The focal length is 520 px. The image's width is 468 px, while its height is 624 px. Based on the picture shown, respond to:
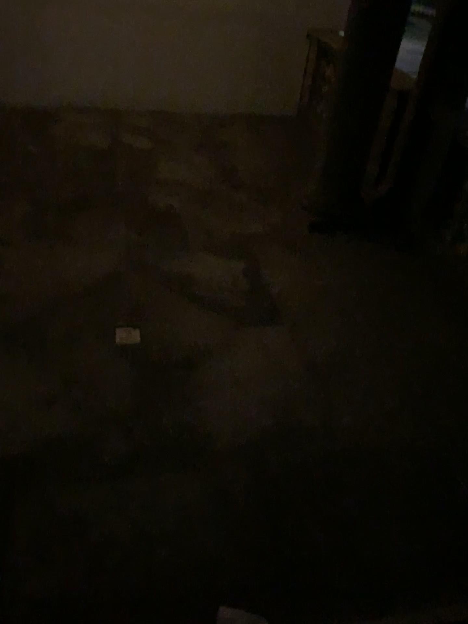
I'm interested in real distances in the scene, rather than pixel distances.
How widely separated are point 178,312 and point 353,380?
1.14 metres

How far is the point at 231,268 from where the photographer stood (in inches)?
146

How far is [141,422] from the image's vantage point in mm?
2512

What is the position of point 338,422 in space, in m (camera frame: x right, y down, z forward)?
(0.54, 0.60, 2.65)

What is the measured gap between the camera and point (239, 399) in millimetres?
2693

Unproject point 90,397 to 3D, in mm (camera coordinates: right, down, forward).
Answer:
(-721, 464, 2600)

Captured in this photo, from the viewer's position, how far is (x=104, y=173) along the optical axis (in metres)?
4.74

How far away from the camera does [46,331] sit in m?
2.95

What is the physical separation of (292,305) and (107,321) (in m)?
1.20

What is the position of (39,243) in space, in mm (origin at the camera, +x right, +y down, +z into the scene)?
(-1397, -443, 3709)

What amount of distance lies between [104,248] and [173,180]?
1337mm

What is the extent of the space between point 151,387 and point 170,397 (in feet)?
0.40

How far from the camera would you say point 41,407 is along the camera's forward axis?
2.52 m

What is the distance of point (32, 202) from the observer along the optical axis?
419 centimetres

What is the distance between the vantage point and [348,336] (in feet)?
10.5

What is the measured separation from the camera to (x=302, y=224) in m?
4.36

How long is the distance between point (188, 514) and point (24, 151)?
407cm
